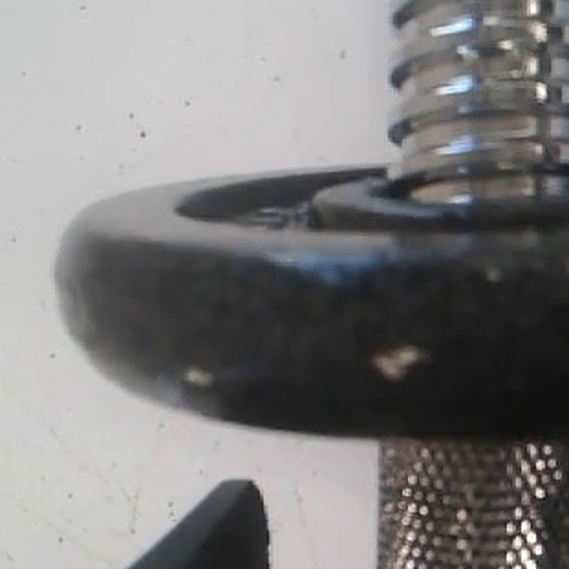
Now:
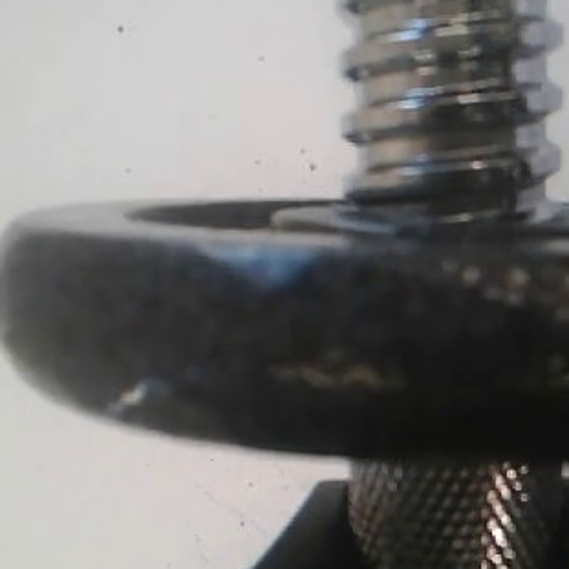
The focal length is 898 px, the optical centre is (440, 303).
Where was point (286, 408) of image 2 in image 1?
on the gripper
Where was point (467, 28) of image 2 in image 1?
moved
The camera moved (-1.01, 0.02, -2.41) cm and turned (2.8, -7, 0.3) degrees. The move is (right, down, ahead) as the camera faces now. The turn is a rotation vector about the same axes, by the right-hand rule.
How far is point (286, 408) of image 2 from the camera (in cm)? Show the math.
Same point in image 1: it moves with the camera, so can't triangulate
Estimated depth ≈ 6.3 cm
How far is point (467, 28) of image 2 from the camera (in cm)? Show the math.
Same point in image 1: it moved, so can't triangulate
Estimated depth ≈ 8.6 cm
